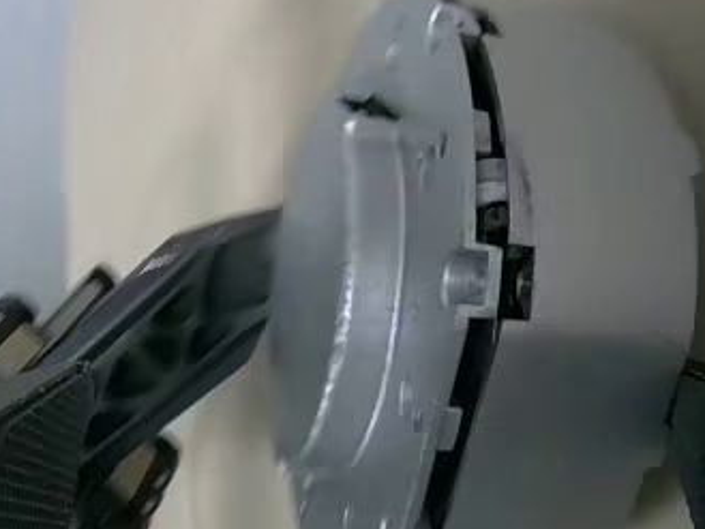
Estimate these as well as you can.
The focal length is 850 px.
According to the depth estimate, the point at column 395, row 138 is 92 mm from the camera.
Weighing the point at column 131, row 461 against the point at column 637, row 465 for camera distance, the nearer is the point at column 637, row 465.
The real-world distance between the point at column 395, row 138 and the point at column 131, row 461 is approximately 114 mm.
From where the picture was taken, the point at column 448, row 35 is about 95 mm away.
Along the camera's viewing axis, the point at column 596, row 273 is 91 mm out.
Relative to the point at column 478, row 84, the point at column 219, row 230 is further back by 62 mm.
